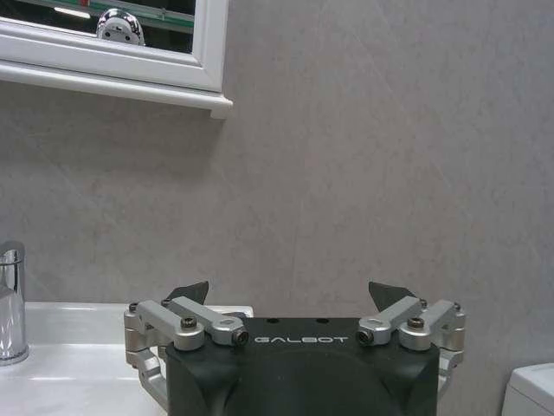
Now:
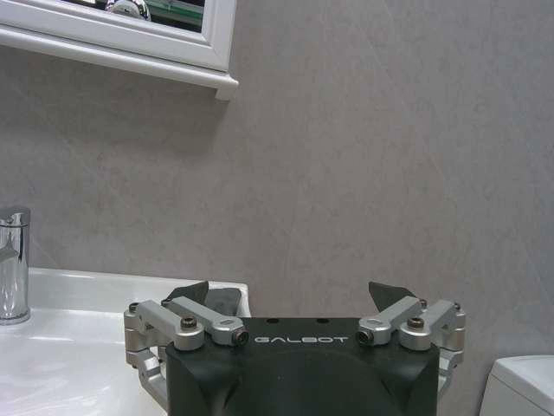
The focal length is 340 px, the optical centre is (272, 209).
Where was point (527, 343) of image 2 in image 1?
[545, 350]
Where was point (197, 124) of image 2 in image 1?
[193, 145]
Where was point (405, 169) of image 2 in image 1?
[409, 179]
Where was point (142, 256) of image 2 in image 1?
[143, 283]
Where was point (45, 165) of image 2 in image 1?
[38, 197]
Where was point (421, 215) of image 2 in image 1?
[429, 225]
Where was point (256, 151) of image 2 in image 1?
[255, 169]
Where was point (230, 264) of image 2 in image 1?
[234, 286]
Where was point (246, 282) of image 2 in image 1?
[251, 305]
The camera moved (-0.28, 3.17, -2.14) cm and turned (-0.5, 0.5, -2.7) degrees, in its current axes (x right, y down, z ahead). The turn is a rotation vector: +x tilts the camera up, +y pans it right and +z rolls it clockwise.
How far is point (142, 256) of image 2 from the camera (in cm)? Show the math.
In image 1: (143, 283)
Lens distortion: small
With the camera's turn undone = (143, 283) rotated by (0.5, -0.5, 2.7) degrees = (137, 274)
Disparity in y = 274 - 256 = 18 px
Pixels from centre = 274 - 209 = 65 px
Depth = (focal length * move down - pixels from centre * move ahead) / disparity = (340 * 3.17 - 65 * (-2.14)) / 18 = (1077.8 - (-139.1)) / 18 = 1216.9 / 18 = 67.6 cm
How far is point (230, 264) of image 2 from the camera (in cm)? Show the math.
In image 1: (234, 286)
Lens distortion: small
With the camera's turn undone = (234, 286) rotated by (0.5, -0.5, 2.7) degrees = (228, 281)
Disparity in y = 281 - 264 = 17 px
Pixels from centre = 281 - 209 = 72 px
Depth = (focal length * move down - pixels from centre * move ahead) / disparity = (340 * 3.17 - 72 * (-2.14)) / 17 = (1077.8 - (-154.08)) / 17 = 1231.88 / 17 = 72.5 cm
